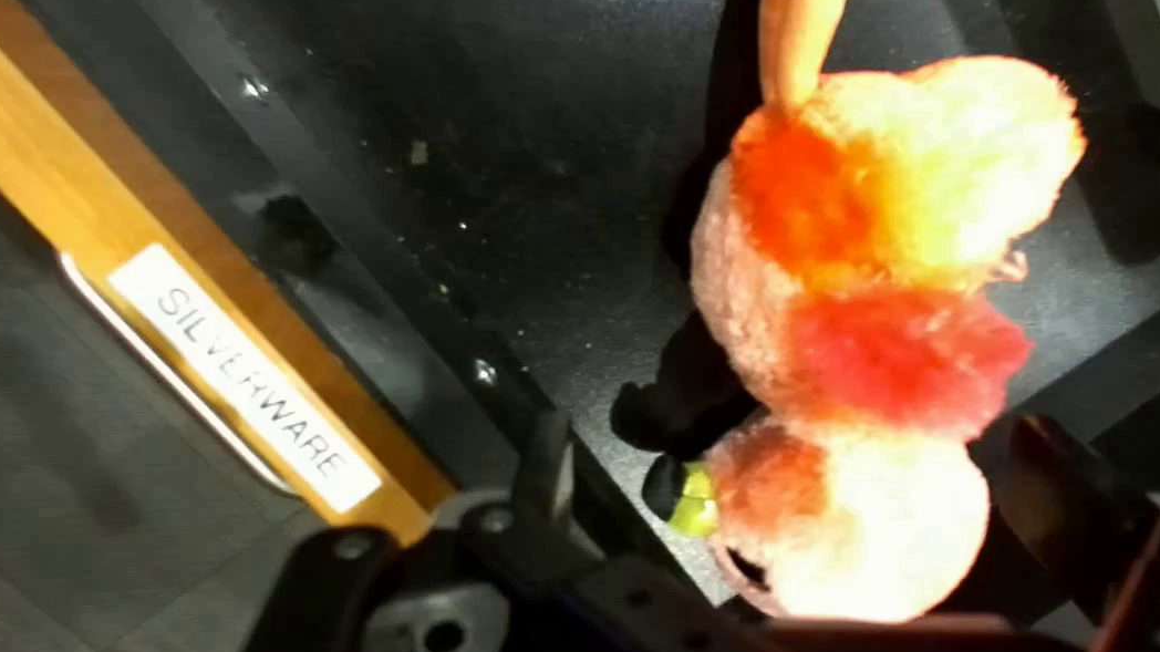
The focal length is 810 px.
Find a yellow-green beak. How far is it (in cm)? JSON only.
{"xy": [694, 499], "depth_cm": 25.6}
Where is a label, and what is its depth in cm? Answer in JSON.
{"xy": [247, 374], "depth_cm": 17.9}
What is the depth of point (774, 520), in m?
0.232
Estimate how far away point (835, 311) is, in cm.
20.3
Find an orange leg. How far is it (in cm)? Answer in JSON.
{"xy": [805, 27], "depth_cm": 19.9}
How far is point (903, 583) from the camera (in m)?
0.237
